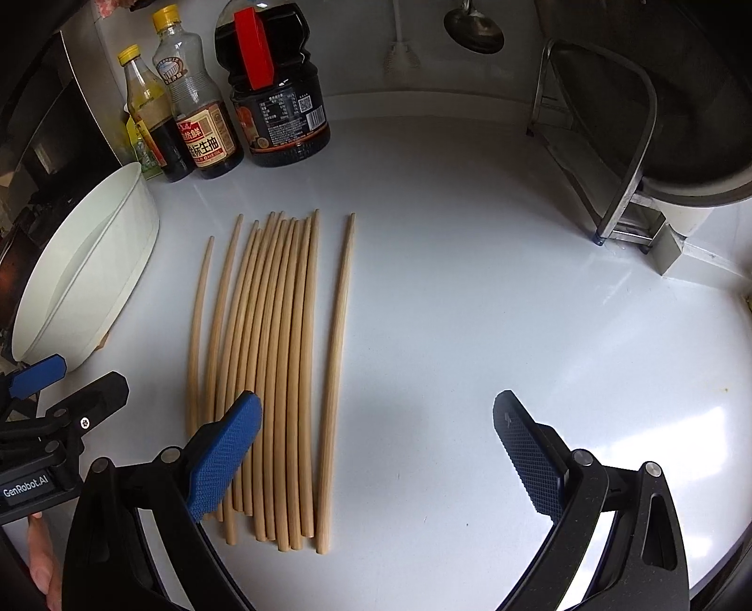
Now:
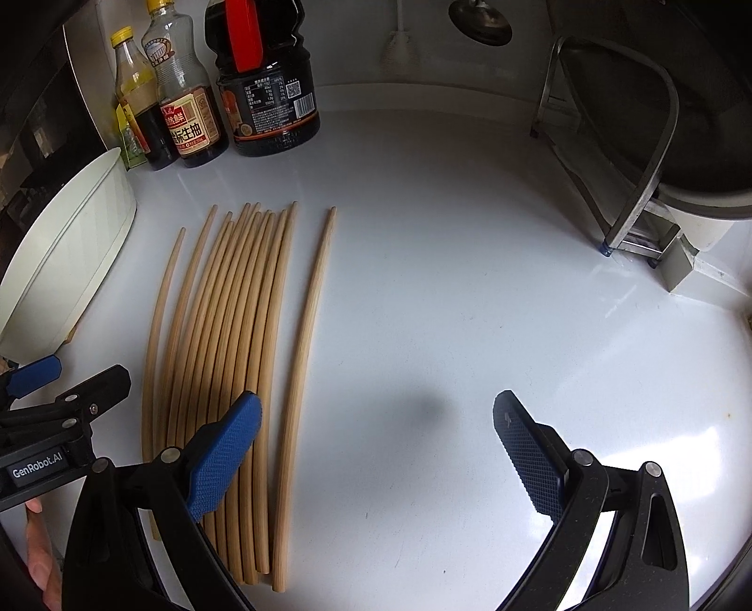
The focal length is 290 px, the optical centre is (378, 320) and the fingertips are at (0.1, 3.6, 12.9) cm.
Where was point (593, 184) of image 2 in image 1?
[586, 180]
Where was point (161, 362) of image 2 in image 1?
[204, 361]
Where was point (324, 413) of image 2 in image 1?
[357, 406]
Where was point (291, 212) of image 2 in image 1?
[315, 219]
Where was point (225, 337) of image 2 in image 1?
[265, 336]
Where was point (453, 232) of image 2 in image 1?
[459, 233]
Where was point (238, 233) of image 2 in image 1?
[267, 240]
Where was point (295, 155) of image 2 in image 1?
[309, 164]
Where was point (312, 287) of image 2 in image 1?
[340, 288]
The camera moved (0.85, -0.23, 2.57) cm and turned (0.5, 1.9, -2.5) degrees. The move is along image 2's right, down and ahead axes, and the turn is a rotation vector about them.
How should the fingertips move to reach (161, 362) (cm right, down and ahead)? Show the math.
In image 1: (204, 361)
Lens distortion: too large to triangulate
Depth ≈ 14.8 cm
Right of the camera ≈ -14.0 cm
Down from the camera ≈ 2.8 cm
From the fingertips = (right, down, depth) - fingertips = (-14.0, 2.8, 14.8) - (0.1, 3.6, 12.9) = (-14.1, -0.8, 1.9) cm
Is that point where the fingertips would close? no
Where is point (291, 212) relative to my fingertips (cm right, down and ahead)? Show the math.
In image 1: (315, 219)
Lens distortion: too large to triangulate
Depth ≈ 19.9 cm
Right of the camera ≈ -6.5 cm
Down from the camera ≈ -8.1 cm
From the fingertips = (right, down, depth) - fingertips = (-6.5, -8.1, 19.9) - (0.1, 3.6, 12.9) = (-6.6, -11.7, 7.0) cm
Is that point where the fingertips would close? no
